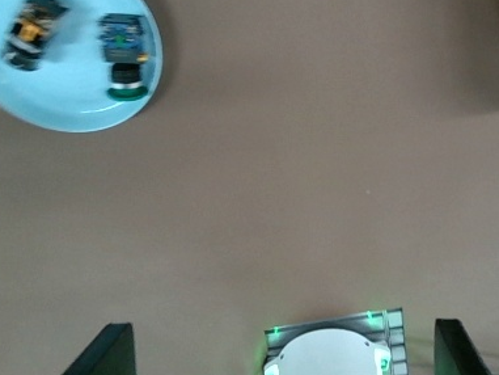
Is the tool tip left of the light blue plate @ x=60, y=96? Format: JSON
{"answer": false}
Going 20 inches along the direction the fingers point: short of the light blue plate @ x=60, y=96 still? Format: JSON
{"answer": false}
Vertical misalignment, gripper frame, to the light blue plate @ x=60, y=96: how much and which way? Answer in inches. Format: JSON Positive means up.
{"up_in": 2.9}
